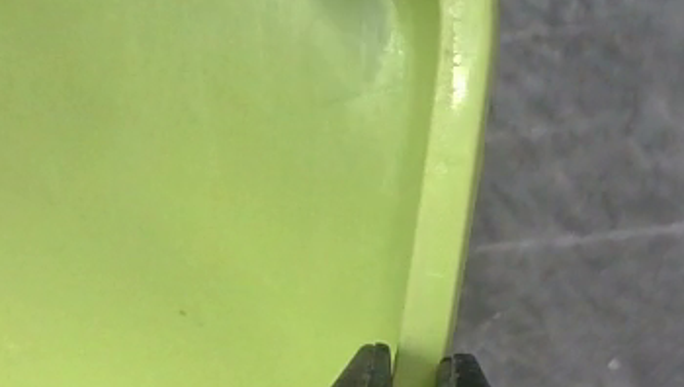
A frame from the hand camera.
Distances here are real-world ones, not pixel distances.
measured distance the spot at pixel (651, 59) to the spot at pixel (665, 253):
7.0cm.
measured depth of the spot at pixel (651, 59):
29.6cm.
distance camera to the spot at pixel (618, 384):
30.4cm.
d(the spot at pixel (518, 200), the spot at pixel (618, 384)):
7.9cm.
nearest to cam (the spot at pixel (555, 239)|the spot at pixel (419, 288)):
The spot at pixel (419, 288).
the spot at pixel (530, 159) distance from viewpoint:
30.1cm.
depth of the spot at pixel (665, 253):
29.9cm.
